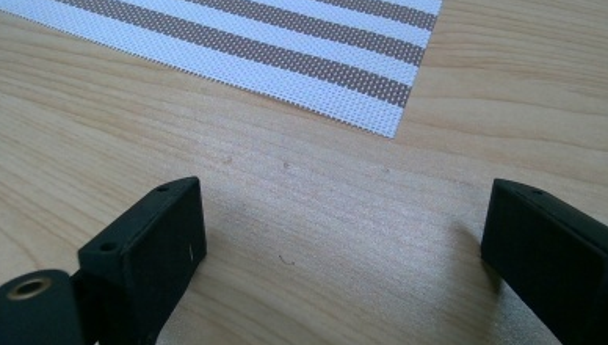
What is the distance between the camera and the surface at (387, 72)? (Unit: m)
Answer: 0.135m
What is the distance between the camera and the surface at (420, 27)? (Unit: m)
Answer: 0.147m
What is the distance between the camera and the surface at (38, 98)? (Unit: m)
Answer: 0.133m
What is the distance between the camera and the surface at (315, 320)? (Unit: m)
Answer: 0.093m
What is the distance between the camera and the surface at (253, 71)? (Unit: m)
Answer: 0.137m
